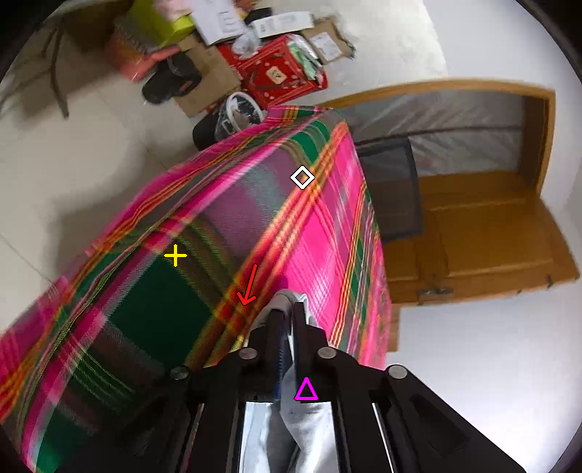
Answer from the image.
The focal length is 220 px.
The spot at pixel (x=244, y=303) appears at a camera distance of 10.9 centimeters.
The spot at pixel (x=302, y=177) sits 18.4 centimeters from the camera.
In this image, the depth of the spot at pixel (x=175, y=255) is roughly 8.0 centimeters.
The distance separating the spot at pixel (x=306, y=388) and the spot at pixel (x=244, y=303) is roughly 5.4 centimeters.
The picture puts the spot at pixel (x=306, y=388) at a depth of 6.8 centimeters.
